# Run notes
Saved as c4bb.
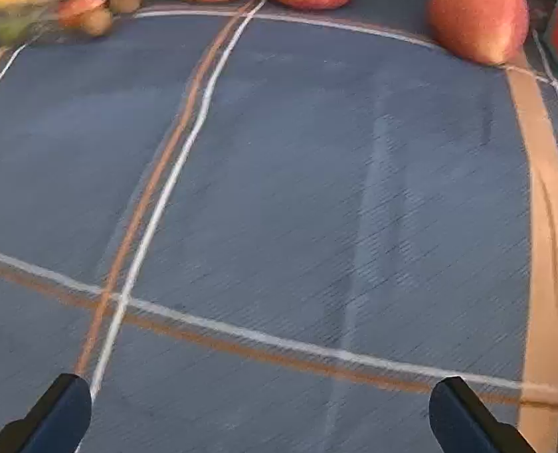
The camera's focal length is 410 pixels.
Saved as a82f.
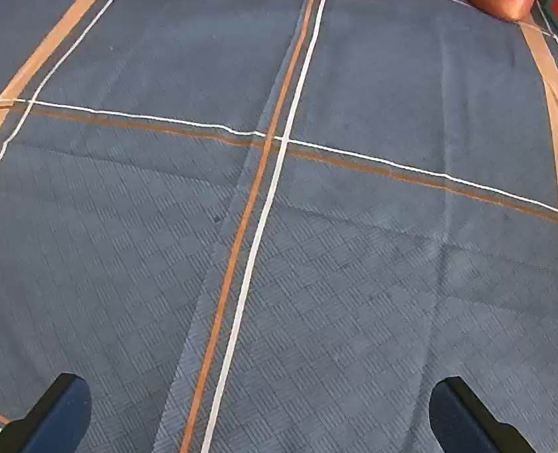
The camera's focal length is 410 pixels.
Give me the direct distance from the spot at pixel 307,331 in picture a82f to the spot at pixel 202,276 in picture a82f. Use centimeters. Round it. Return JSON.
{"answer_cm": 6}

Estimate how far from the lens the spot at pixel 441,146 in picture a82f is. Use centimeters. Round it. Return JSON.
{"answer_cm": 24}

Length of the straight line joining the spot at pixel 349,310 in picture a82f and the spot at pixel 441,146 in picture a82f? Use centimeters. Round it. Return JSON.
{"answer_cm": 12}

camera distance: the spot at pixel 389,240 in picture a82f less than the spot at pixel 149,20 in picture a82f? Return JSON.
{"answer": true}

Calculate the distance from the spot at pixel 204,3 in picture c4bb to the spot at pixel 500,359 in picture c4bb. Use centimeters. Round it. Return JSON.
{"answer_cm": 31}

